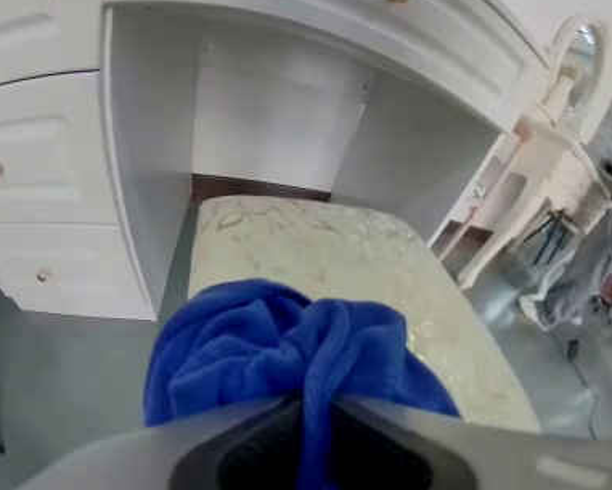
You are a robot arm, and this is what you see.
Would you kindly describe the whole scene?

A gripper holds a bunched blue cloth against a cream, patterned seat in front of a white desk with drawers. To the right, in the background, there is a pale dressing table with curved legs and a mirror. The floor is a shiny grey-green.

At what distance from the camera does the seat at [320, 240] appear (centimetres)? Return JSON.

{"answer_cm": 20.3}

Need depth of the cloth at [265, 343] from the camera. Report lengths in centimetres. Return JSON.

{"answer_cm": 11.2}

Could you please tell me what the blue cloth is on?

On the cream patterned seat

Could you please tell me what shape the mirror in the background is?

The mirror is oval.

